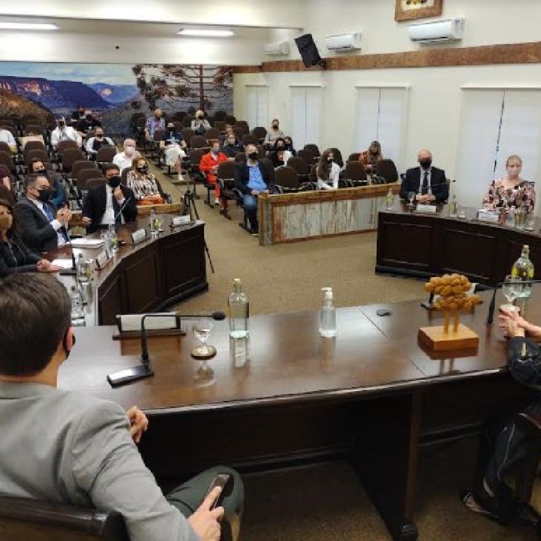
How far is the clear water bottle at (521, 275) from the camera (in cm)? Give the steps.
Endpoints: (523, 245), (523, 298)
Real span ≈ 31.5 cm
Span in the image = 298 − 245 = 53 px
Focal length ≈ 510 px
Depth = focal length × real span ÷ span in the image = 510 × 31.5 ÷ 53 = 303.1 cm
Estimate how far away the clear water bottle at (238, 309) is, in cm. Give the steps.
Endpoints: (238, 278), (238, 339)
Real span ≈ 27.6 cm
Span in the image = 339 − 278 = 61 px
Depth = focal length × real span ÷ span in the image = 510 × 27.6 ÷ 61 = 230.8 cm
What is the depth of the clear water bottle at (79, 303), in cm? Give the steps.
Endpoints: (77, 284), (79, 326)
Real span ≈ 22.3 cm
Span in the image = √((79 − 77)² + (326 − 284)²) = 42 px
Depth = focal length × real span ÷ span in the image = 510 × 22.3 ÷ 42 = 270.8 cm
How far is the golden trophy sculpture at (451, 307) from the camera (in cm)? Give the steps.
Endpoints: (450, 273), (450, 358)
Real span ≈ 36.7 cm
Span in the image = 358 − 273 = 85 px
Depth = focal length × real span ÷ span in the image = 510 × 36.7 ÷ 85 = 220.2 cm
